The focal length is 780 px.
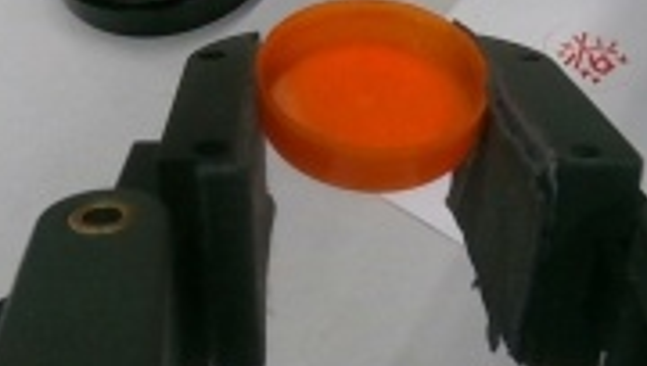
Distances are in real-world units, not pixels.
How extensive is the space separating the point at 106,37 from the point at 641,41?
0.475 ft

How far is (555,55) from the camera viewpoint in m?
0.20

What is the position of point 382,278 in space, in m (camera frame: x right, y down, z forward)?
(0.013, 0.021, 0.176)

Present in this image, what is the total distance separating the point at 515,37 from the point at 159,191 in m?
0.15

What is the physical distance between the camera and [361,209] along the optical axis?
18.5 centimetres

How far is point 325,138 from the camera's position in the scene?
0.08 metres

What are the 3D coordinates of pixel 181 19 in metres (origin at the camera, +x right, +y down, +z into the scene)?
(-0.039, -0.045, 0.212)

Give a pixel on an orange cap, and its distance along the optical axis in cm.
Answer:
[372, 87], 8.5 cm

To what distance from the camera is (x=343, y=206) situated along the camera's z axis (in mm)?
186

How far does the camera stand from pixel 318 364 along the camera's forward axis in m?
0.17

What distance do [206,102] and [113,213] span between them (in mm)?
17

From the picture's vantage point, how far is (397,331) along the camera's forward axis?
0.556ft

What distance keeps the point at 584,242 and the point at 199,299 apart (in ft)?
0.13

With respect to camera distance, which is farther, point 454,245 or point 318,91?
point 454,245

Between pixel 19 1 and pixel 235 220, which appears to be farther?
pixel 19 1

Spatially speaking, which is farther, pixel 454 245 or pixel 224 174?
pixel 454 245

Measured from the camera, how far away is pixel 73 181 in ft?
0.64

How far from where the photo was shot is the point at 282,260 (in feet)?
0.59
